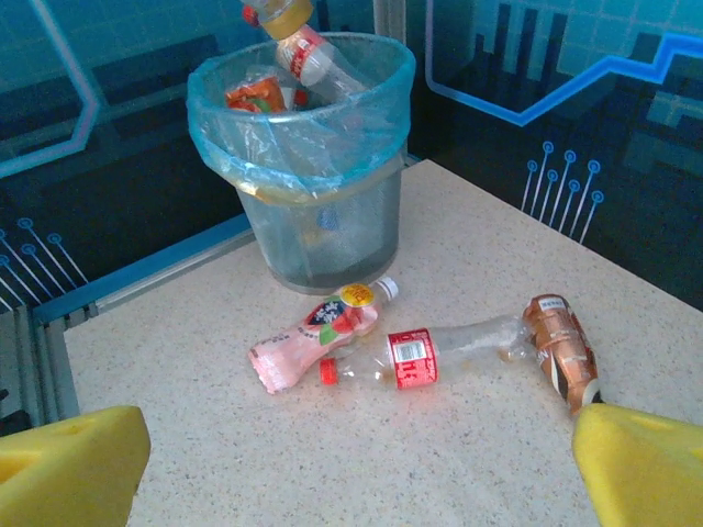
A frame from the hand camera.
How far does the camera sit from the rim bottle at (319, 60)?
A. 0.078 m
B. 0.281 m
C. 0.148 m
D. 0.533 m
D.
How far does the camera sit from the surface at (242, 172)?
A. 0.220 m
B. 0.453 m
B.
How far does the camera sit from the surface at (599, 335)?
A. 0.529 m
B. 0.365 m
A.
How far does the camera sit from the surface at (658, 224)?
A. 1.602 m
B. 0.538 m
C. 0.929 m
B.
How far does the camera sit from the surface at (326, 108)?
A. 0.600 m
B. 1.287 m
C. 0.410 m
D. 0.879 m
C.
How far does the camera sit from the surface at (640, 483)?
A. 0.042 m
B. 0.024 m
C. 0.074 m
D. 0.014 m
C.
